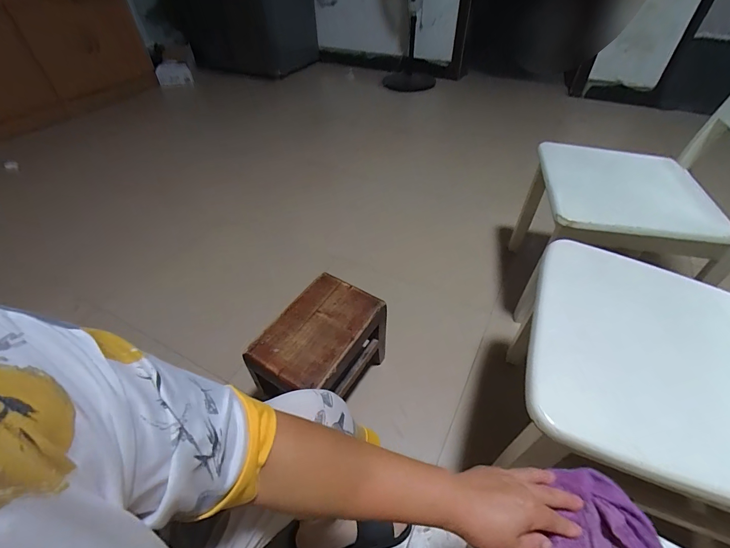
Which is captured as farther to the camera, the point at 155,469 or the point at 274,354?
the point at 274,354

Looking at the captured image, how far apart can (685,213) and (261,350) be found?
1.265 m

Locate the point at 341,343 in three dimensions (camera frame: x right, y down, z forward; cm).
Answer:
(-5.3, 15.5, 76.1)

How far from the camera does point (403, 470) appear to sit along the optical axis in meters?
0.346

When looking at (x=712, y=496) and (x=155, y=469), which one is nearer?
(x=155, y=469)

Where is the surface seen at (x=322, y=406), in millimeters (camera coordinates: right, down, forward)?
(-52, 163, 422)

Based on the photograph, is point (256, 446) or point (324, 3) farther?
point (324, 3)

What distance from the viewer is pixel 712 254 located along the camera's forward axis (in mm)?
814

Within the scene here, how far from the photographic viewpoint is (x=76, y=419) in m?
0.191

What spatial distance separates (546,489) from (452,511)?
0.446 feet

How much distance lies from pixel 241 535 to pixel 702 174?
4.546 feet

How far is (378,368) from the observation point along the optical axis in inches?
40.26

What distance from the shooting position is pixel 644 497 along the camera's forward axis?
54.2 centimetres

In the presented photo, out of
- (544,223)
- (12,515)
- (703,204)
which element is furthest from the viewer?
(544,223)

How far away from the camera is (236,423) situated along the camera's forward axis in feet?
0.951

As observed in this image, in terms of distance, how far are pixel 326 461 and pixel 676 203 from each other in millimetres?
1254

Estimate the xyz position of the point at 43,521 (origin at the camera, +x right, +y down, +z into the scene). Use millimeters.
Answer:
(-167, 129, 179)

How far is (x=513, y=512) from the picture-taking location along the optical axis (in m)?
0.343

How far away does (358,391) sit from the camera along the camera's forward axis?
1.019 metres

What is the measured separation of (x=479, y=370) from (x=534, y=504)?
0.670 meters

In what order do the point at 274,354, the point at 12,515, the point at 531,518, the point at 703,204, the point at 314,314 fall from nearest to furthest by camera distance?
the point at 12,515, the point at 531,518, the point at 274,354, the point at 314,314, the point at 703,204

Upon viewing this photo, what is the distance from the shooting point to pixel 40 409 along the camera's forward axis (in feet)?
0.578

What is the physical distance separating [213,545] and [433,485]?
9.90 inches
